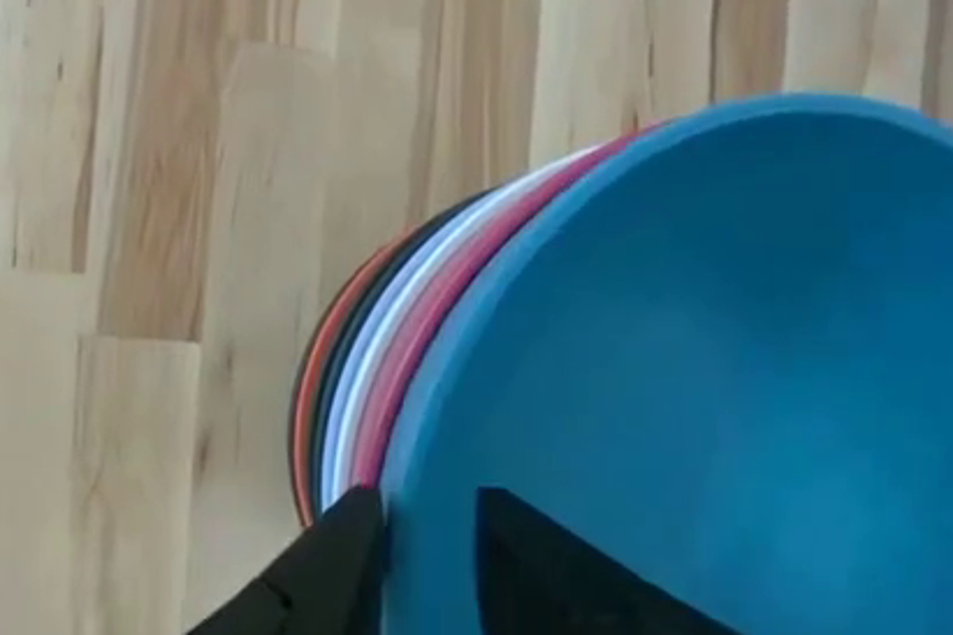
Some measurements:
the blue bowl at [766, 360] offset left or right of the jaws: 0.08 m right
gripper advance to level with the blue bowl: 0.07 m
